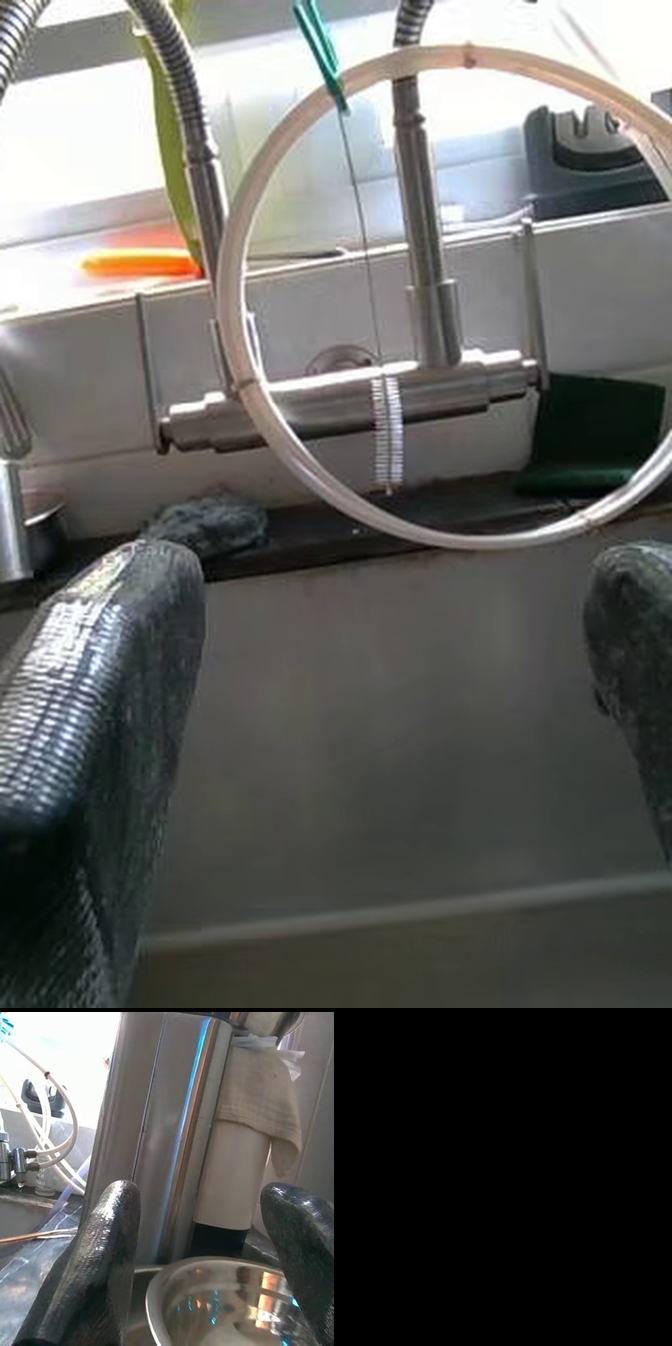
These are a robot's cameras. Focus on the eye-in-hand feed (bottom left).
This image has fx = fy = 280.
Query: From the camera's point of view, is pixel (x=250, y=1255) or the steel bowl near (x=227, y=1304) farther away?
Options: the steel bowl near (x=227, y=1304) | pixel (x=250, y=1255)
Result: pixel (x=250, y=1255)
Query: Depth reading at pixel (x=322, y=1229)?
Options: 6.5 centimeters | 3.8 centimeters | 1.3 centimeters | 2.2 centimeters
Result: 6.5 centimeters
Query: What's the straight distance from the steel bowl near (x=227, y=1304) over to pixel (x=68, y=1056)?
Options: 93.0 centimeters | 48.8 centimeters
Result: 48.8 centimeters
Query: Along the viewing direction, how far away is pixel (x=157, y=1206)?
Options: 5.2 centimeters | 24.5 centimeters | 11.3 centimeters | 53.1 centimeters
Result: 24.5 centimeters
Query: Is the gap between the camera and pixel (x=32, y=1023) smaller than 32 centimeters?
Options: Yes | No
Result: No
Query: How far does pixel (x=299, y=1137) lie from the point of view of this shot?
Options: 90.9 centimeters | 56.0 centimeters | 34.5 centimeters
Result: 34.5 centimeters
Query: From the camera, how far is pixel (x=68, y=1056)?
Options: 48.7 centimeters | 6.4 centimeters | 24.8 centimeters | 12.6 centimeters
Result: 48.7 centimeters
